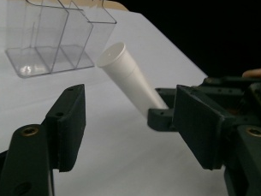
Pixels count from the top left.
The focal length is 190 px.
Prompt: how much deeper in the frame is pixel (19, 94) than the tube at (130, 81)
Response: 66 millimetres more distance.

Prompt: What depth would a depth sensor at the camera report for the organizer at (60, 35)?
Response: It's 215 millimetres away.

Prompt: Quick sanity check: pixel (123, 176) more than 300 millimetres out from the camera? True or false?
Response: false

